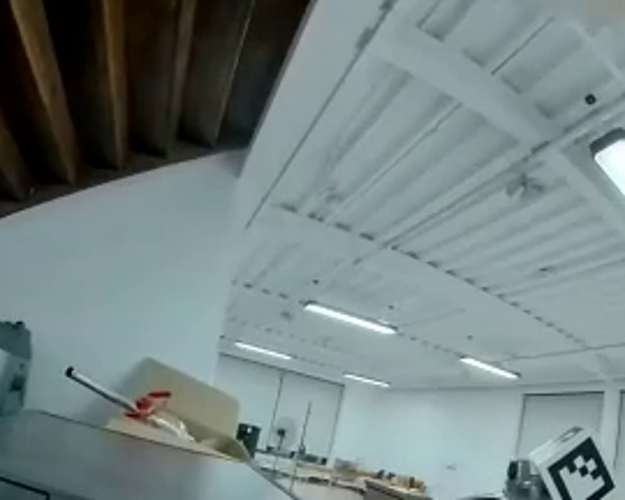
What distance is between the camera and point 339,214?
299.7 cm

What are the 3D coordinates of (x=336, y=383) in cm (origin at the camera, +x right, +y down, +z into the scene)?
(46.9, 204.8, 549.4)

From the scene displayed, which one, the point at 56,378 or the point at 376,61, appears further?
the point at 376,61

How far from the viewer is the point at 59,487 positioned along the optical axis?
0.227m

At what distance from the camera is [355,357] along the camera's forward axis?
17.183 feet

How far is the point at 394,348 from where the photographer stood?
15.945 ft

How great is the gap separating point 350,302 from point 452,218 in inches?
74.21

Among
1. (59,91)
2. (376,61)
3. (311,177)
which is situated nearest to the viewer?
(59,91)

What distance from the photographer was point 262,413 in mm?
5010

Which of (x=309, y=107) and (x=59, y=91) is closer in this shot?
(x=59, y=91)

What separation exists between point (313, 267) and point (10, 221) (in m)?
2.858

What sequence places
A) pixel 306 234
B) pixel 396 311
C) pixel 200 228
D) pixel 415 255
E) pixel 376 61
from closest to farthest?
pixel 376 61 → pixel 200 228 → pixel 306 234 → pixel 415 255 → pixel 396 311

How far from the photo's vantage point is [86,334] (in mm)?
1454

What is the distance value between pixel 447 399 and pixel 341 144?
16.293ft

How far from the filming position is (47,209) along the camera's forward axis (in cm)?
151.8

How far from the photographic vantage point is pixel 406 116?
2080mm

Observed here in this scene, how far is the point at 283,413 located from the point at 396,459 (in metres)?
2.090

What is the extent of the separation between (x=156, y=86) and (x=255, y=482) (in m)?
1.593

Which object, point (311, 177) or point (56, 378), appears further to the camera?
point (311, 177)

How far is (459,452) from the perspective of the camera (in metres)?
5.093

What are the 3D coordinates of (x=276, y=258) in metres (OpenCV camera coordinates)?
(-0.361, 0.078, 3.742)

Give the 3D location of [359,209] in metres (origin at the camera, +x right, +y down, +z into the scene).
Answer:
(0.361, -0.308, 2.902)

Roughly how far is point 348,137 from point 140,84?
123.7 centimetres
